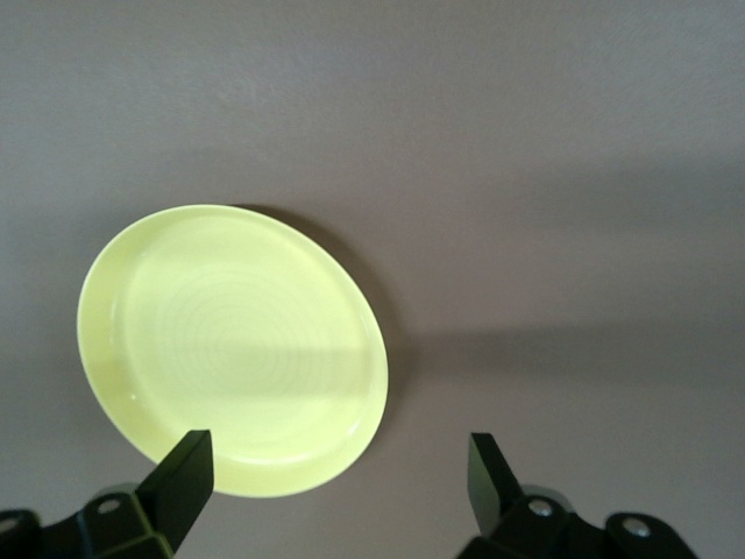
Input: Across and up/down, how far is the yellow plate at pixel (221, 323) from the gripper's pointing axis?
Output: 0.078 m left / 0.024 m up
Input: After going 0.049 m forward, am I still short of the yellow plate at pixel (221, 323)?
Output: Yep
